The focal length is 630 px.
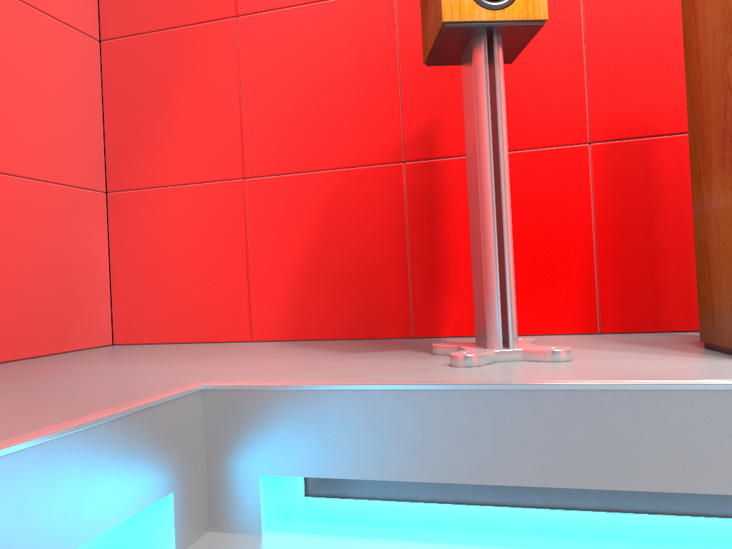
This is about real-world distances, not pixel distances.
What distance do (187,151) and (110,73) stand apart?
0.40 m

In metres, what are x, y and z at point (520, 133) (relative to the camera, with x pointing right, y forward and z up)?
(0.42, 1.71, 0.38)

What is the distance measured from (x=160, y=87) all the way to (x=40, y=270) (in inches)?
26.9

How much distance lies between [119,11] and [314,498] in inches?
66.6

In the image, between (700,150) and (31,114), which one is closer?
(700,150)

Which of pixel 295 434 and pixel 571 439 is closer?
pixel 571 439

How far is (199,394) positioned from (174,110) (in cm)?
122

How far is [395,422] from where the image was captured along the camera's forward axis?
3.26 ft

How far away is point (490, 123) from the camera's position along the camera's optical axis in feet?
4.03

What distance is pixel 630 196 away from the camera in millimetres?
1633

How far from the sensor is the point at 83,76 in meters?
2.01

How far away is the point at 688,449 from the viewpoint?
88cm

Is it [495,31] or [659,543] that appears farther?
[495,31]

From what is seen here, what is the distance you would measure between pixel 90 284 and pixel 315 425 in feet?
4.11

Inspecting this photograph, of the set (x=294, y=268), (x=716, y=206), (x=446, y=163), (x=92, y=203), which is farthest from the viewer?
(x=92, y=203)

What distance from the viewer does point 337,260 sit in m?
1.86

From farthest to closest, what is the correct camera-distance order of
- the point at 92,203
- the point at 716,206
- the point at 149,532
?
the point at 92,203, the point at 716,206, the point at 149,532

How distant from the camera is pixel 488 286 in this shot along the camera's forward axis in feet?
4.05

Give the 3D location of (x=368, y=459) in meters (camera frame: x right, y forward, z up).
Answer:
(0.00, 1.01, -0.29)

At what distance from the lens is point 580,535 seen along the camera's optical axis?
996 millimetres

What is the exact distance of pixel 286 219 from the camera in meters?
1.90

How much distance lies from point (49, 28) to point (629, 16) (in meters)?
1.63

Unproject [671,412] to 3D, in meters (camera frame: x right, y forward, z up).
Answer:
(0.43, 0.88, -0.19)
